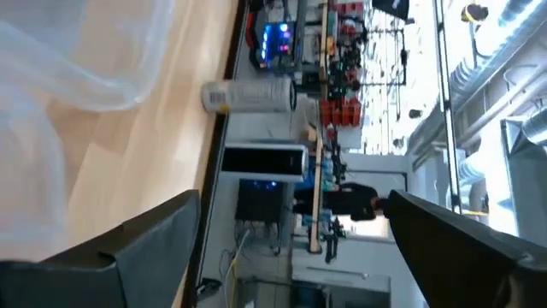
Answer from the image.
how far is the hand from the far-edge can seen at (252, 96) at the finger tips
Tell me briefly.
It measures 36.3 centimeters.

